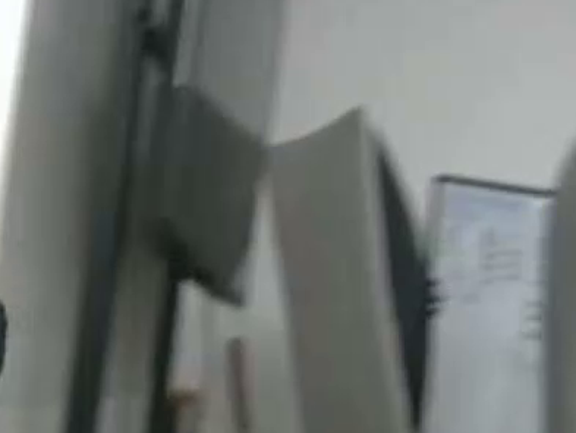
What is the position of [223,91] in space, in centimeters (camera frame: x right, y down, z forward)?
(-9.4, -13.1, 103.1)

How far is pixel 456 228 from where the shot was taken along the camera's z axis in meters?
2.653

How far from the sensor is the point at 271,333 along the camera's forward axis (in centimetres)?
303.0

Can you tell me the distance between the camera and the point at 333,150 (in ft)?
5.659

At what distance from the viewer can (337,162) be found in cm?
172.2

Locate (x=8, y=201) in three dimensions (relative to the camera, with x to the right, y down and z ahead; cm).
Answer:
(-34.2, -1.3, 85.4)

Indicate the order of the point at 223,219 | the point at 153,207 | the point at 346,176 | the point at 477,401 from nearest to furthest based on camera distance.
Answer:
the point at 153,207, the point at 223,219, the point at 346,176, the point at 477,401

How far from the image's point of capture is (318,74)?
2990mm

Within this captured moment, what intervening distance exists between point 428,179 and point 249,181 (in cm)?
161.0

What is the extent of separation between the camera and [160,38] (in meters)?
1.016

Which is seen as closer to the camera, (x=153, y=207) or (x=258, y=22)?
(x=153, y=207)

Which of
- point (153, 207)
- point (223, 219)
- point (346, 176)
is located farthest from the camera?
point (346, 176)

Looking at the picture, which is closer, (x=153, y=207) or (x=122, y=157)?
(x=153, y=207)

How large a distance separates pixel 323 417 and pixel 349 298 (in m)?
0.346

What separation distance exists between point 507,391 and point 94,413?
198.1cm

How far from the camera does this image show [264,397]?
3.022 metres

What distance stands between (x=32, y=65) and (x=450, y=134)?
88.56 inches

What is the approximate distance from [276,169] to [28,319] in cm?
109.2

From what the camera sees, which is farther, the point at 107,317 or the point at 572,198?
the point at 572,198

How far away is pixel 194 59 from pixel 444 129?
223.8cm

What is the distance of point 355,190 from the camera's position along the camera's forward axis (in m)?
1.681

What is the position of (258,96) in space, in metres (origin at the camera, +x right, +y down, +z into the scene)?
(-0.061, -0.173, 1.418)

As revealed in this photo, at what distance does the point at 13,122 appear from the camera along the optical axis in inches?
33.63
